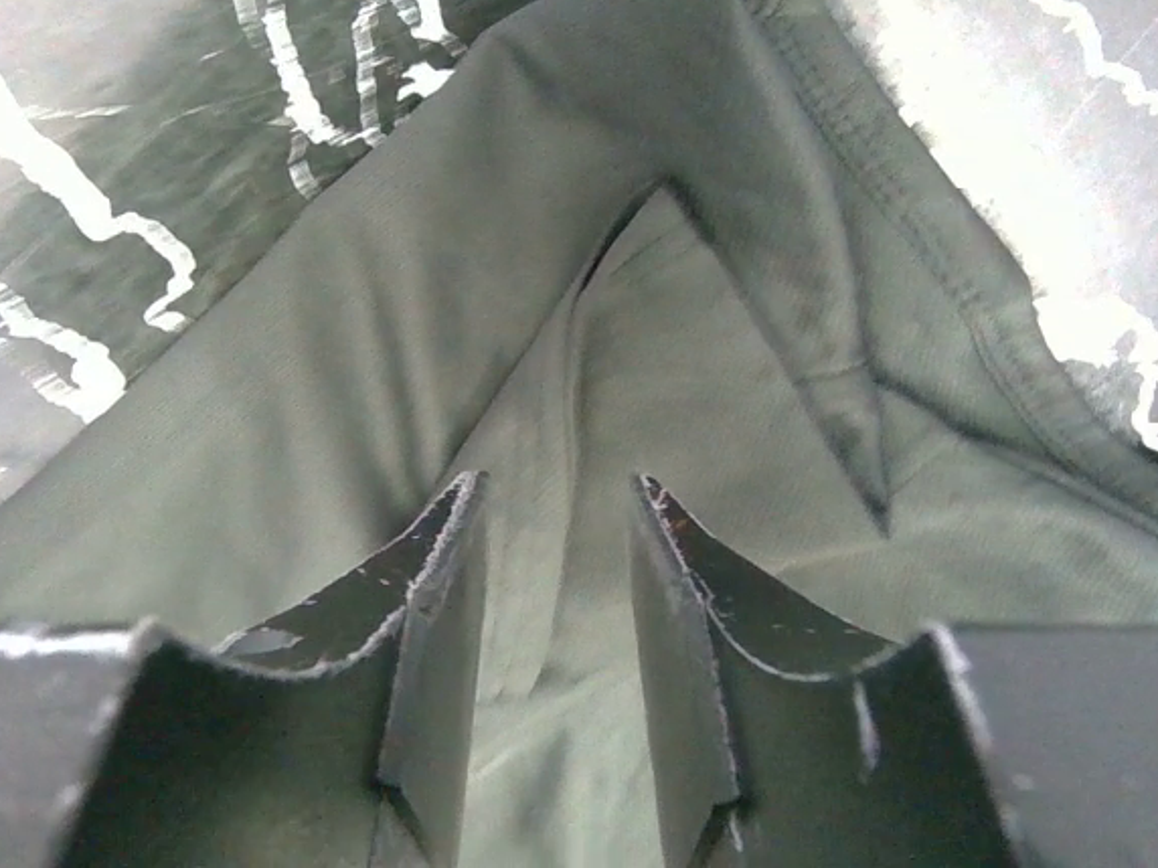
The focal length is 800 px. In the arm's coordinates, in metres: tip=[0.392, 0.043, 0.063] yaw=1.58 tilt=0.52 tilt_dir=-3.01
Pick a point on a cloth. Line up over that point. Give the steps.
Cloth: pixel (663, 245)
Where the gripper would land: (573, 397)
Gap right in the picture ~ 0.020 m
Gap up in the picture ~ 0.038 m
Picture right, in the arm's axes = (cos(yaw), sin(yaw)) = (cos(1.58), sin(1.58)) = (-0.009, 1.000)
Picture up, in the arm's axes = (-sin(yaw), cos(yaw)) = (-1.000, -0.009)
Move = gap right * picture right + gap up * picture up = 0.020 * (-0.009, 1.000) + 0.038 * (-1.000, -0.009) = (-0.038, 0.020) m
New position = tip + move = (0.392, 0.043) + (-0.038, 0.020) = (0.354, 0.063) m
Distance to move = sqrt((-0.038)**2 + 0.020**2) = 0.043 m
Lined up before moving (within 0.02 m)? 0.043 >= 0.02, so no
